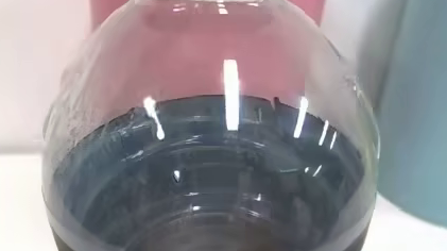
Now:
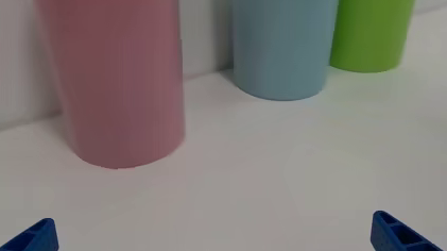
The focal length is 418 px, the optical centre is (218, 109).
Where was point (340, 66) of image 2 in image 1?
out of view
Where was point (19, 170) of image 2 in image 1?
[21, 223]
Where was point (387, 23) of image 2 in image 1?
out of view
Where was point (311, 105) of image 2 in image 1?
out of view
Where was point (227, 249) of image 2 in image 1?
out of view
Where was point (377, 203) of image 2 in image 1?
out of view
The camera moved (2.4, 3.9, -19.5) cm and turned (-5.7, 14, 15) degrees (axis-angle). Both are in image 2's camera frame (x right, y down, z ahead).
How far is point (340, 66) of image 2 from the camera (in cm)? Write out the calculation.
In image 1: out of view, so can't triangulate
Depth ≈ 69.8 cm
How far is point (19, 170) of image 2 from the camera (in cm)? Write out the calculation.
In image 1: (21, 223)
Lens distortion: small
With the camera's turn undone = (21, 223) rotated by (5.7, -14, -15) degrees = (-75, 260)
Parallax in x = -75 - 19 = -94 px
Pixels from centre = -75 - 218 = -293 px
Depth = (focal length · move right - pixels from centre · move ahead) / parallax = (418 · 2.4 - (-293) · (-19.5)) / (-94) = (1003.2 - 5713.5) / (-94) = -4710.3 / (-94) = 50.1 cm
